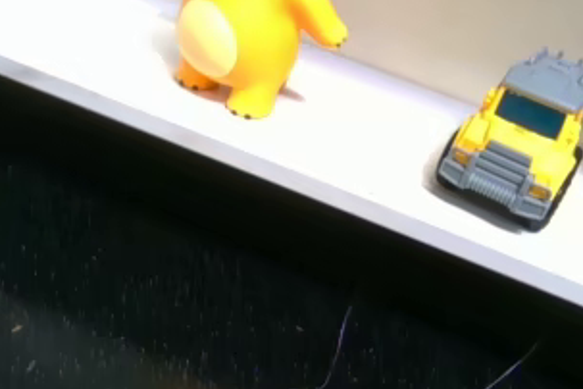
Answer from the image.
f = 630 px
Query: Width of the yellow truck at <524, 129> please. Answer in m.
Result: Around 0.054 m.
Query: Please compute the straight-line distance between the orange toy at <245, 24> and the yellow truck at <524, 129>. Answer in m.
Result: Around 0.145 m.
